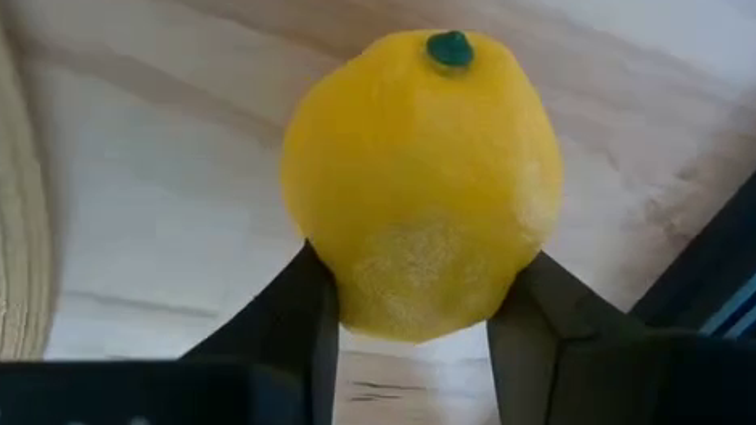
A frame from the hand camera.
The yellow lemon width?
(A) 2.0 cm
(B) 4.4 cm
(B)
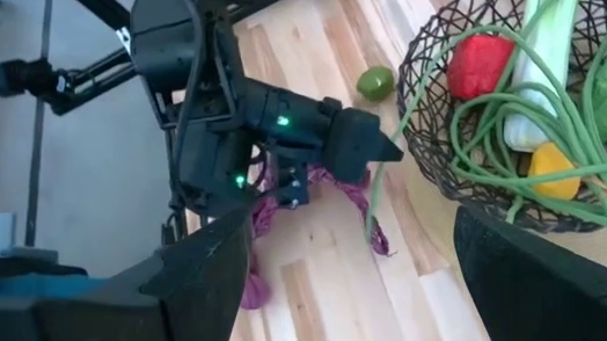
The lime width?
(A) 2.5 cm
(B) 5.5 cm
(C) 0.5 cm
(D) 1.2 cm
(B)
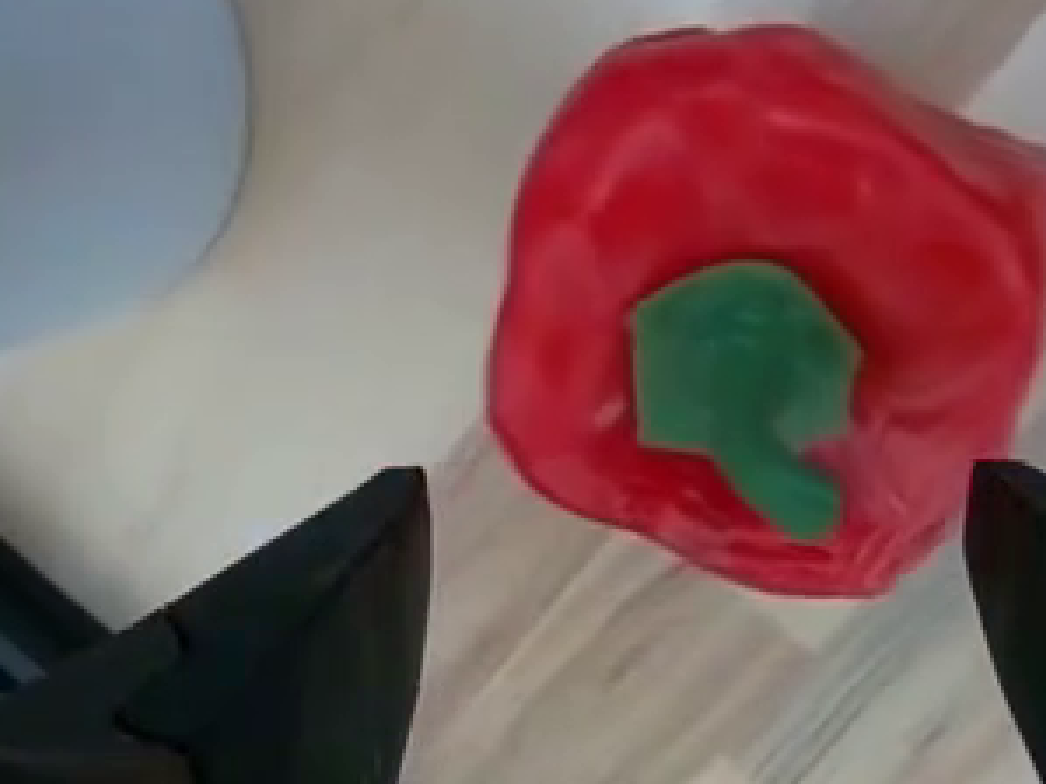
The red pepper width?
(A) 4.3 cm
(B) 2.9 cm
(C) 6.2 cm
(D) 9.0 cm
(C)
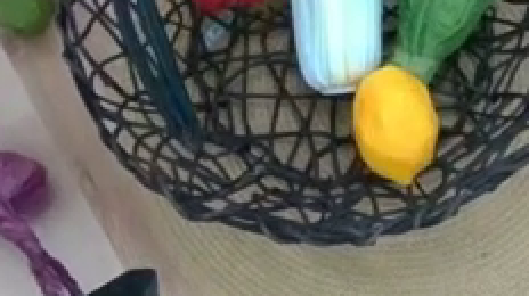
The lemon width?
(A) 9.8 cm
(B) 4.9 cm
(B)
